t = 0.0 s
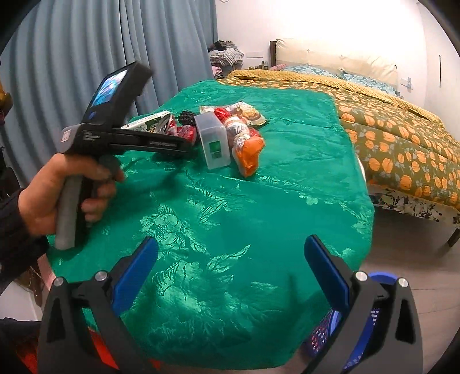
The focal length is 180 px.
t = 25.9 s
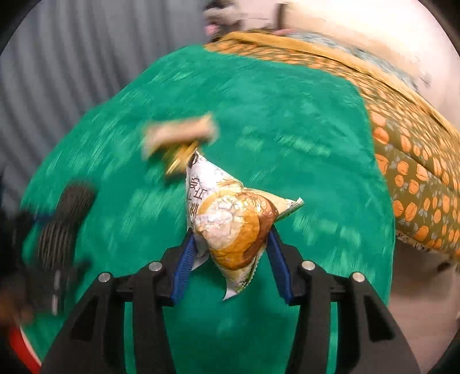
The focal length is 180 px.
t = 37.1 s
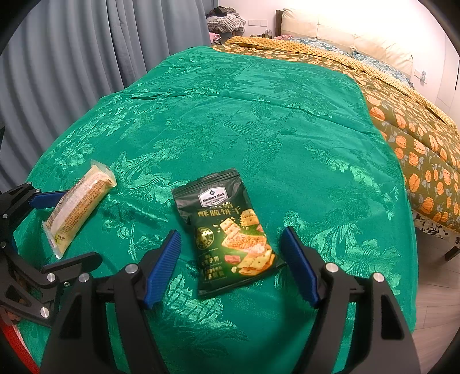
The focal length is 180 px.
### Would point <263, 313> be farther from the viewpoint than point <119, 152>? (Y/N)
N

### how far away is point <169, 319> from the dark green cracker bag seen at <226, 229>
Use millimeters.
approx. 68 mm

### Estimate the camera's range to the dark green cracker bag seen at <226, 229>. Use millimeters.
approx. 105 mm

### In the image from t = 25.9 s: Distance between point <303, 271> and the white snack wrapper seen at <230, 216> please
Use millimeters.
approx. 48 mm

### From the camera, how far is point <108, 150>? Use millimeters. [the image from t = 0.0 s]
approx. 138 mm

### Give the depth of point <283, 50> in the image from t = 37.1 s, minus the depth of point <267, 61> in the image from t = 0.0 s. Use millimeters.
-1259 mm

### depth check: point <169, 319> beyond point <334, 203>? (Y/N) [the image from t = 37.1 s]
N

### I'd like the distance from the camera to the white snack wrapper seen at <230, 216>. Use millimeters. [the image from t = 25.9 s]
approx. 96 mm

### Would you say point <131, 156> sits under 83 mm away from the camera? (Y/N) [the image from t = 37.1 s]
N

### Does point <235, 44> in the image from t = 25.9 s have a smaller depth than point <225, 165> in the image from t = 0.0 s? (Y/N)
N

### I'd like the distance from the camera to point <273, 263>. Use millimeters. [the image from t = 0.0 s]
approx. 129 mm

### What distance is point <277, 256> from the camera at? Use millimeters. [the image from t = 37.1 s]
approx. 101 mm

